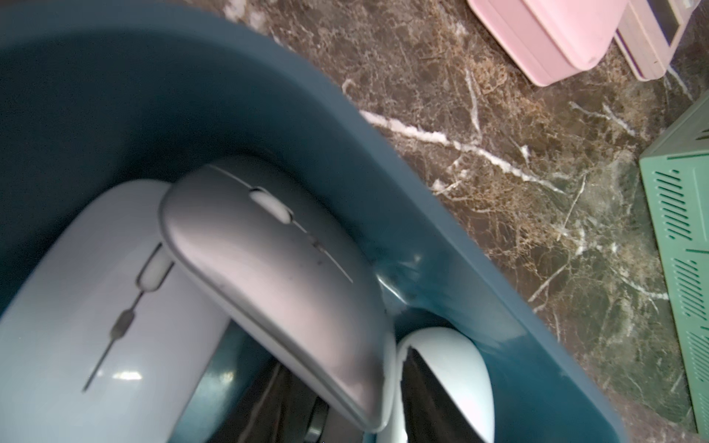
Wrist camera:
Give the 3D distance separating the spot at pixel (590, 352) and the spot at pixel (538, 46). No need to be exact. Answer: 8 inches
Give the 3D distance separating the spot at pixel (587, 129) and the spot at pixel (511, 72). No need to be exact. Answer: 3 inches
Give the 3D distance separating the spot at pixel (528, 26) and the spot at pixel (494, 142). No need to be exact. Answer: 2 inches
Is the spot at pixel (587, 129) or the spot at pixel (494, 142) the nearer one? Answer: the spot at pixel (494, 142)
